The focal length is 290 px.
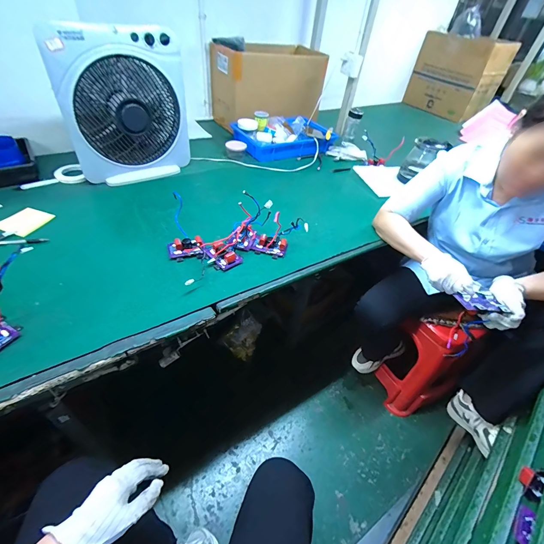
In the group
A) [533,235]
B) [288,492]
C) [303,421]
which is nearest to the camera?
[288,492]

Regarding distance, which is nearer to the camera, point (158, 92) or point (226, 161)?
point (158, 92)

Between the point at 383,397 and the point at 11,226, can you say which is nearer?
the point at 11,226

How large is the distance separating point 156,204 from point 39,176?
0.445 metres

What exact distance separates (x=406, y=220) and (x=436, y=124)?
5.534 ft

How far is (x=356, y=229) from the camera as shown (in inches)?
39.03

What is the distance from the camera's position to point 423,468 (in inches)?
44.14

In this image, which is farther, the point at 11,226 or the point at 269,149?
the point at 269,149

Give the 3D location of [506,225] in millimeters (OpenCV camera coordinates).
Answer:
(649, -130, 811)

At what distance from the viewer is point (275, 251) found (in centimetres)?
83.1

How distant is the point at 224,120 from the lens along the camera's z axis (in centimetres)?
160.7

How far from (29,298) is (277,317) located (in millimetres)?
953

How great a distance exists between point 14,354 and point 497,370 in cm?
121.0

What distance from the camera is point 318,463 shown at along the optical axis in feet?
3.662

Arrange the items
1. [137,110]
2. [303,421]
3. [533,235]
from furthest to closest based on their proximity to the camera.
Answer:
[303,421] → [137,110] → [533,235]

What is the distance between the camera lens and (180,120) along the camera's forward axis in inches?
42.71

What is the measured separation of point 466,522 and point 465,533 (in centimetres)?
2.3

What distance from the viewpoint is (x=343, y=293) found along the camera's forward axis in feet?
4.590

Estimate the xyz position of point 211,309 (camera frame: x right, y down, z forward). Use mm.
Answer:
(-138, 85, 665)

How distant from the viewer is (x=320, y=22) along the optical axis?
1.617 m

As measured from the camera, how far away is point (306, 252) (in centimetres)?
84.3

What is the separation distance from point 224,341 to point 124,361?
77.1 centimetres

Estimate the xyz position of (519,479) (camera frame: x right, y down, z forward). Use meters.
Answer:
(0.493, 0.414, 0.582)
